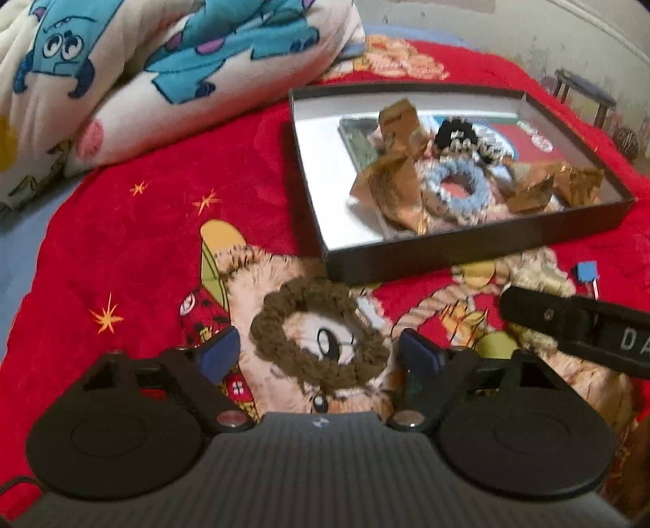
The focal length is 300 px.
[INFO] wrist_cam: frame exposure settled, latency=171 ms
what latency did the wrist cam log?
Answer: The wrist cam logged a latency of 171 ms.
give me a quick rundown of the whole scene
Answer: A black gripper is reaching over a red blanket printed with cartoon characters and stars, with a braided brown ring lying between its jaws. Behind it is an open box with a dark rim and white interior, holding scrunchies and shiny brown fabric pieces. A white cloth with blue cartoon creatures is bunched up at the upper left.
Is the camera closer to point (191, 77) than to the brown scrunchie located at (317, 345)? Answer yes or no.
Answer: No.
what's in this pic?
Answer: A black gripper over a red cartoon-print blanket, with a brown braided ring near its jaws and an open box of hair accessories behind it.
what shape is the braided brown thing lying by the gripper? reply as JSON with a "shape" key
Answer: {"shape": "ring"}
